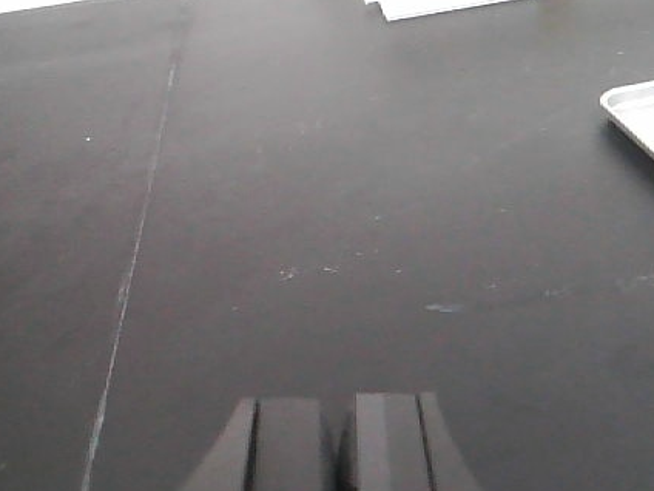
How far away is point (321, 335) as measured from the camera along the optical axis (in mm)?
324

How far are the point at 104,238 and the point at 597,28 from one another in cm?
37.7

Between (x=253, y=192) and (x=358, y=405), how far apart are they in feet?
1.097

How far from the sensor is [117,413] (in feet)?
1.001

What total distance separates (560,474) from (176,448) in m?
0.139

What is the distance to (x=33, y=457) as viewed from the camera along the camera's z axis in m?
0.292

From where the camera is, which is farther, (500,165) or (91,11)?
(91,11)

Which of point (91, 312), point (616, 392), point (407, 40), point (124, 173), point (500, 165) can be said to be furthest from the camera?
point (407, 40)

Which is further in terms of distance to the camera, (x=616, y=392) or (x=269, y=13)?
(x=269, y=13)

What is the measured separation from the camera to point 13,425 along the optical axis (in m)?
0.307

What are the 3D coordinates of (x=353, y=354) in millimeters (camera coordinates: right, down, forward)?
(11, 45, 312)

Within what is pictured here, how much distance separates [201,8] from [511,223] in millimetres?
463

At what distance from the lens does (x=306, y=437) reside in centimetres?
10.1

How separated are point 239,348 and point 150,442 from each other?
5.6 cm

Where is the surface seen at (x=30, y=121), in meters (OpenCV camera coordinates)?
(-0.218, -0.091, 0.562)

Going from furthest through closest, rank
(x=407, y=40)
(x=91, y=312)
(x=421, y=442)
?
(x=407, y=40)
(x=91, y=312)
(x=421, y=442)

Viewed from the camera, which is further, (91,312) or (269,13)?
(269,13)

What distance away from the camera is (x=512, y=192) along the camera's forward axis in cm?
39.3

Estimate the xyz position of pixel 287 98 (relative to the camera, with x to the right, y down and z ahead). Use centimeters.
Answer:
(-2.7, -10.3, 53.1)

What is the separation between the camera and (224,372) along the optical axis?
31.5 cm

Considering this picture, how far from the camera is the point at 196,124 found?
518 mm

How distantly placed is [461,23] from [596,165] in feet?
0.775

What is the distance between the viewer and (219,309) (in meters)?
0.349
